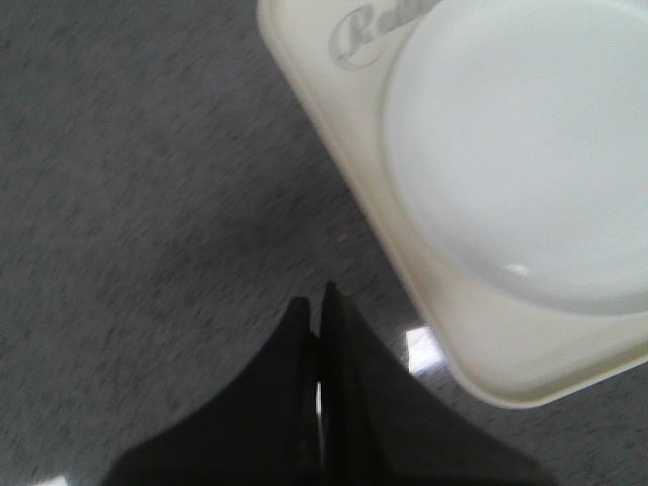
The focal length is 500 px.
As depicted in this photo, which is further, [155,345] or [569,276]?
[155,345]

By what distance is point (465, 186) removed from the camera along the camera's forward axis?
260 mm

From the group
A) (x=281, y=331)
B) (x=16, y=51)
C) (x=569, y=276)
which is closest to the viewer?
(x=281, y=331)

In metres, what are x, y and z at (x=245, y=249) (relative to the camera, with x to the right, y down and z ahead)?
(-0.044, 0.016, 0.273)

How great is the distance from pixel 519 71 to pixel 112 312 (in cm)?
25.5

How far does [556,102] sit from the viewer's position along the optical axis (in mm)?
259

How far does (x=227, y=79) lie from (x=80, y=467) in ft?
0.747

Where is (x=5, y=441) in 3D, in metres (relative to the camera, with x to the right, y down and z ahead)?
(-0.178, 0.123, 0.277)

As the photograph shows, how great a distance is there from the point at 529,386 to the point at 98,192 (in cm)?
25.2

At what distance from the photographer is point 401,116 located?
26.8cm

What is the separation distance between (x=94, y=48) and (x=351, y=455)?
0.292 meters

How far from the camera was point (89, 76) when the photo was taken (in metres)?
0.290

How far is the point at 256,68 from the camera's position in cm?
28.1

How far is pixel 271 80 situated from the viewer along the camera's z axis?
0.279 metres

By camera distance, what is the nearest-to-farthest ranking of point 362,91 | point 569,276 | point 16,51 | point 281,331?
1. point 281,331
2. point 569,276
3. point 362,91
4. point 16,51

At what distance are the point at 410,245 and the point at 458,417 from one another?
0.630 ft

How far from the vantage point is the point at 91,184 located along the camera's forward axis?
28.4cm

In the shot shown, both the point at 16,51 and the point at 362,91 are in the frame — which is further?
the point at 16,51

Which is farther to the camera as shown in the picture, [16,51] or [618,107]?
[16,51]

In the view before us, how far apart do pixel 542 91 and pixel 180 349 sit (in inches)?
9.29

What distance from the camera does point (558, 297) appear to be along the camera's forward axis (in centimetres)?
25.2

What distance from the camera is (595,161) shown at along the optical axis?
0.835 ft

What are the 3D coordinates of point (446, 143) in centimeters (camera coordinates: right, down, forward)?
(6.4, -4.1, 26.3)
